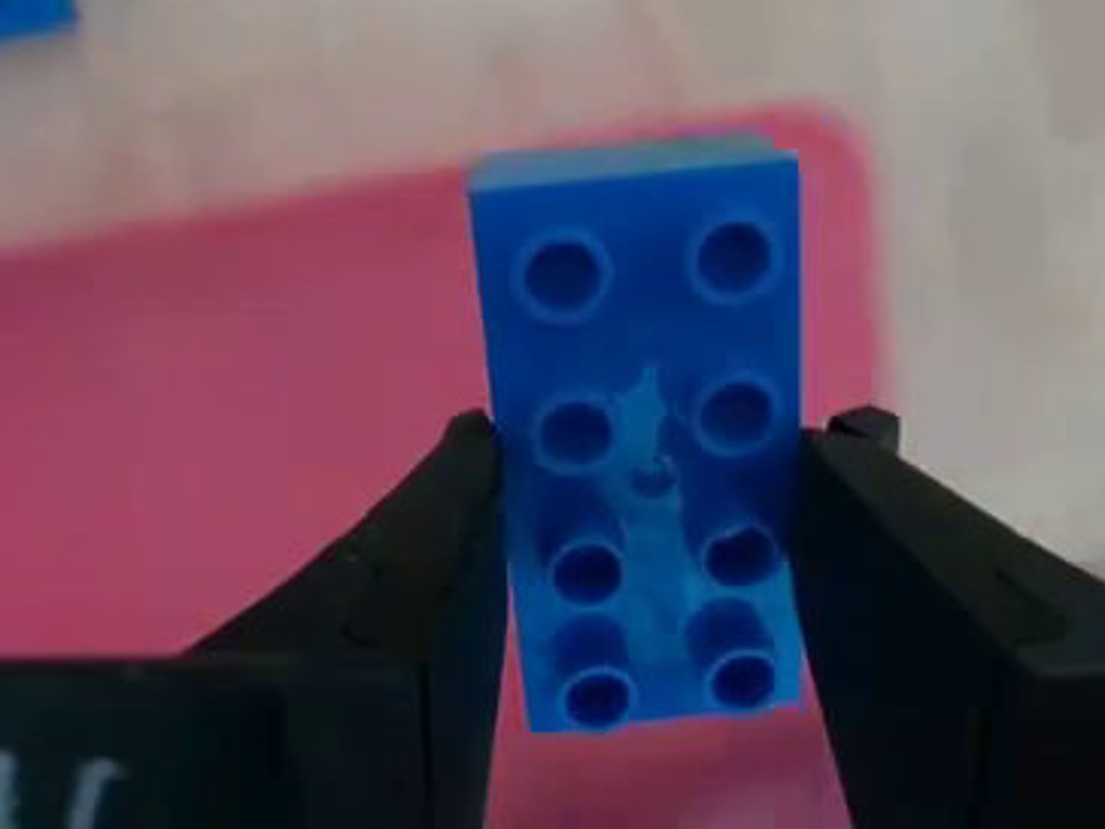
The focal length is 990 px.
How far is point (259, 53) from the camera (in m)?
0.238
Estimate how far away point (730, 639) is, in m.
0.099
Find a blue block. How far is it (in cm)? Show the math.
Pixel: (642, 450)
Edge pixels: (497, 445), (800, 424)
Size in the image = √((800 − 497)² + (445 − 424)²) = 304 px
True size ≈ 2.9 cm
Depth = focal length × true size ÷ size in the image = 990 × 2.9 ÷ 304 = 9.4 cm
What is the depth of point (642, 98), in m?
0.252
